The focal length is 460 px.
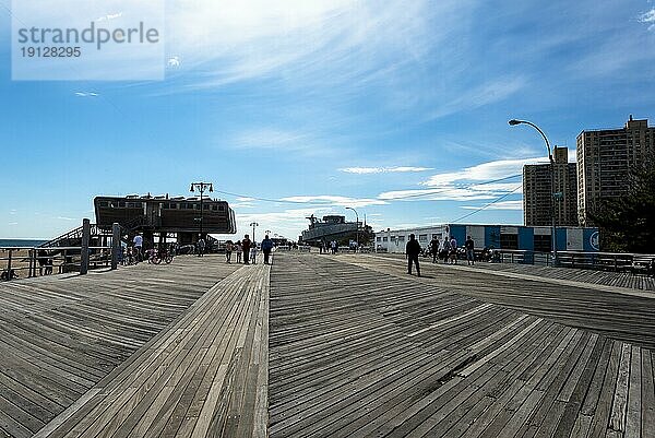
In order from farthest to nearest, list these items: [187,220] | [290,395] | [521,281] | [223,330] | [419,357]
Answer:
1. [187,220]
2. [521,281]
3. [223,330]
4. [419,357]
5. [290,395]

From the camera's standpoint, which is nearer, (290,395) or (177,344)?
(290,395)

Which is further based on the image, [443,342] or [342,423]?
[443,342]

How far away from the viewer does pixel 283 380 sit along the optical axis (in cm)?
530

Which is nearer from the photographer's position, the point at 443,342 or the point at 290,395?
the point at 290,395

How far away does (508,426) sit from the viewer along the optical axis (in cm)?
409

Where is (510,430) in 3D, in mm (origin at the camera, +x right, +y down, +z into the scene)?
(1581, 1831, 4008)

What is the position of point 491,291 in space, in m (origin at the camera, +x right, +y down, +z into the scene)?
(4.52, 1.98, 12.77)

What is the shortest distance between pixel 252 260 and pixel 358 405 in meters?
26.4

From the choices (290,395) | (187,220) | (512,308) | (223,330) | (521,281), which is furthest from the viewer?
(187,220)

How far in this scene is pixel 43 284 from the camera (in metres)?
12.1

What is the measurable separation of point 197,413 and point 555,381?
3.93 m

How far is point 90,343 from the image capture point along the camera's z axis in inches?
259

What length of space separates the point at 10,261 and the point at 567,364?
13593mm

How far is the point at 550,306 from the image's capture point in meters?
10.3

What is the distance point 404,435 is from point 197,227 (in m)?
71.1

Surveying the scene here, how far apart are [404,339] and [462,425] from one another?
302 cm

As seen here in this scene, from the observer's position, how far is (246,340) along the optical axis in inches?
278

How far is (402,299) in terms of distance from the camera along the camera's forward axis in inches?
420

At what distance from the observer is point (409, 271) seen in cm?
1802

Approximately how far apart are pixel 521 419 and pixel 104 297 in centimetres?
881

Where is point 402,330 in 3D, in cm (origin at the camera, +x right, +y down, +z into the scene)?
(124, 185, 770)

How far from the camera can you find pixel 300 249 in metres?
79.1
